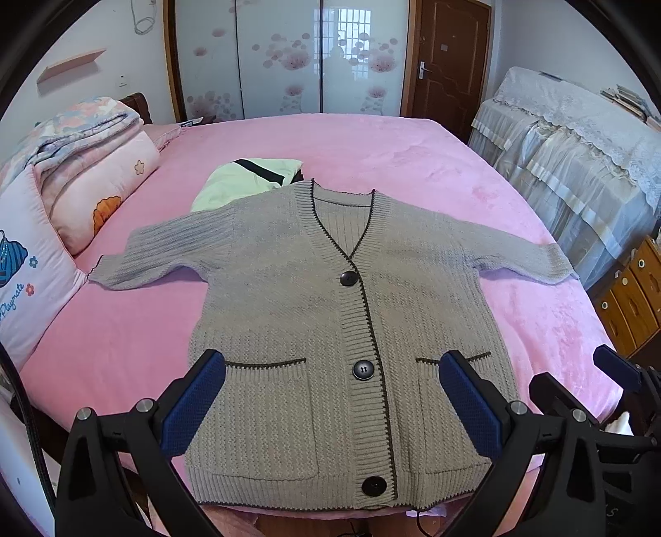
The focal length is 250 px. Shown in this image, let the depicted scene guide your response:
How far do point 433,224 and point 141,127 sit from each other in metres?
1.152

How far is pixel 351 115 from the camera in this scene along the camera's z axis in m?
1.291

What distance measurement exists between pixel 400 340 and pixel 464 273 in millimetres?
208

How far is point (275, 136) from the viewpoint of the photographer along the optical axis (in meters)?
1.018

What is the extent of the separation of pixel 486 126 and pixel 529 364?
1.852 m

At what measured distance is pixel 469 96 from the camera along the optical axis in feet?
6.552

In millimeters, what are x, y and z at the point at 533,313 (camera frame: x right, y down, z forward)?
(399, 65, 373)

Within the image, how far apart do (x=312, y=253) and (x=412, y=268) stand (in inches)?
7.21

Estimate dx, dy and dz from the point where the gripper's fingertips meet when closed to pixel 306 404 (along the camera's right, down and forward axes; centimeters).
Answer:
(-2.8, 12.1, 16.1)

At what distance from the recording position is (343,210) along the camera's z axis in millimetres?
557

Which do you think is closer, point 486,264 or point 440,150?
point 486,264

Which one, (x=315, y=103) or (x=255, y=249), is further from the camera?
(x=315, y=103)

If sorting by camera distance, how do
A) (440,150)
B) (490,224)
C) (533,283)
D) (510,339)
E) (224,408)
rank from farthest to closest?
(440,150), (490,224), (533,283), (510,339), (224,408)

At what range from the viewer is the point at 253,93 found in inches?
66.04

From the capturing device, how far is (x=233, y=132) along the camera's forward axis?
1.123 meters

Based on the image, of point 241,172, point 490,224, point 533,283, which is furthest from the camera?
point 241,172

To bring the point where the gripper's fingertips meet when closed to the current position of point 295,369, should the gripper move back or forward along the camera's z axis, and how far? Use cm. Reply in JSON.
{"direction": "forward", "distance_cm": 19.1}

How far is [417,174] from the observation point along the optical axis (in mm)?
723

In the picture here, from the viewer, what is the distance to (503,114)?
1.132 metres

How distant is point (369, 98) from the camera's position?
1.727 meters

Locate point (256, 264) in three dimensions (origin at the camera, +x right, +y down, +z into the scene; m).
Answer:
(-0.131, -0.027, 0.446)

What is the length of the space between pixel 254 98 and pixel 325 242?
2042 millimetres

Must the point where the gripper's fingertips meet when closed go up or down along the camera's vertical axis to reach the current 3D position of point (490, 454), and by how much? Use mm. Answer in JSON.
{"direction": "down", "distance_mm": 21}

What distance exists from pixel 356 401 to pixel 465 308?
0.797 feet

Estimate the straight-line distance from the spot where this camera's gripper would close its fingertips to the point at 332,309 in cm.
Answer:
25.5

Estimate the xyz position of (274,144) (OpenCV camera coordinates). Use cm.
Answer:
(-22.7, -56.2, 93.3)

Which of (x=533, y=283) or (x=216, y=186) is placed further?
(x=216, y=186)
